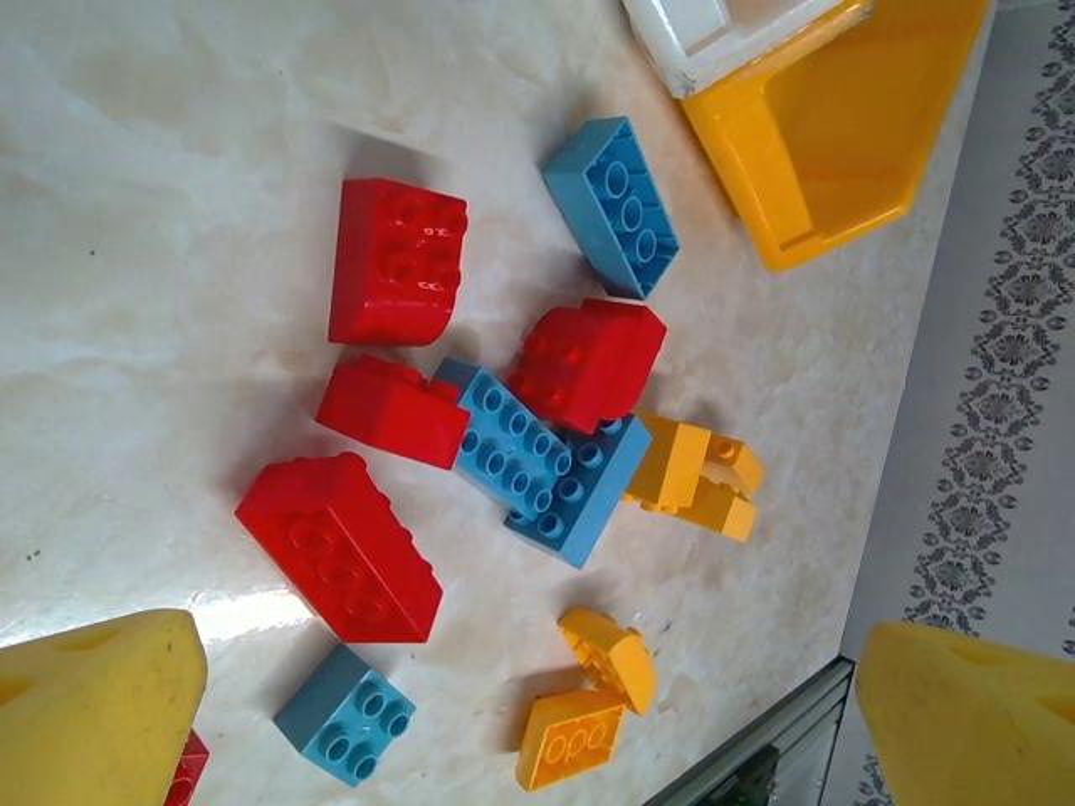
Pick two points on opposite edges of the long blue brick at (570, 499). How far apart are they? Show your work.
Physical span ≈ 5.8 cm
Endpoints: (542, 546), (619, 420)
Apparent span = √((619 − 542)² + (546 − 420)²) = 148 px
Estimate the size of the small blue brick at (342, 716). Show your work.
Physical span ≈ 3.5 cm
Endpoints: (305, 684), (383, 751)
Apparent span = √((383 − 305)² + (751 − 684)²) = 103 px
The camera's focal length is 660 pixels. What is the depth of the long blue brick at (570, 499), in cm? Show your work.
Depth = focal length × physical span / apparent span = 660 × 5.8 / 148 = 25.9 cm
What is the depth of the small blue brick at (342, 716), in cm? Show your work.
Depth = focal length × physical span / apparent span = 660 × 3.5 / 103 = 22.4 cm
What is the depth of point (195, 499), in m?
0.18
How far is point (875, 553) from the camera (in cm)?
72.0
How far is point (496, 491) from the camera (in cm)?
23.4
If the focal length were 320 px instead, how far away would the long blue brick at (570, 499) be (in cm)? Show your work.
Depth = focal length × physical span / apparent span = 320 × 5.8 / 148 = 12.5 cm
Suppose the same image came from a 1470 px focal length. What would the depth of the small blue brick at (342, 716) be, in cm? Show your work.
Depth = focal length × physical span / apparent span = 1470 × 3.5 / 103 = 50.0 cm
